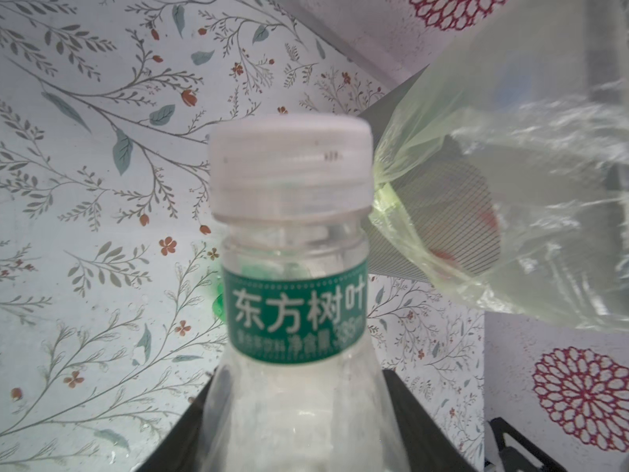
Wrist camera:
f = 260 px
Is the distance from the camera to the spot at pixel <184, 198> greater than the distance to the spot at pixel <443, 424>?
Answer:
No
Depth to the spot at pixel <100, 298>, please. Answer in millimeters. Roughly is fine.
Answer:
229 millimetres
In terms of distance to the camera, which is greater: the spot at pixel <223, 120> or the spot at pixel <0, 281>?
Answer:
The spot at pixel <223, 120>
Which sits further from the lens, the spot at pixel <473, 378> or the spot at pixel <121, 150>?
Answer:
The spot at pixel <473, 378>
distance the spot at pixel <0, 281> and the spot at pixel <473, 378>
Answer in millimeters. Roughly is fine.
Answer:
781 millimetres
